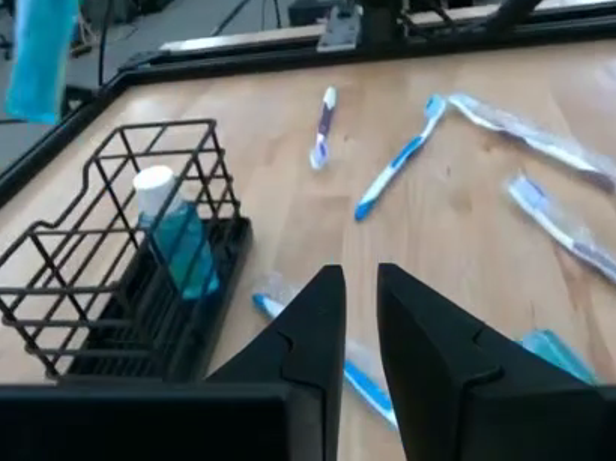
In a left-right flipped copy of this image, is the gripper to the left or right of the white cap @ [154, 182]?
left
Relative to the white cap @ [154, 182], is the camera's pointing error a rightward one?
yes
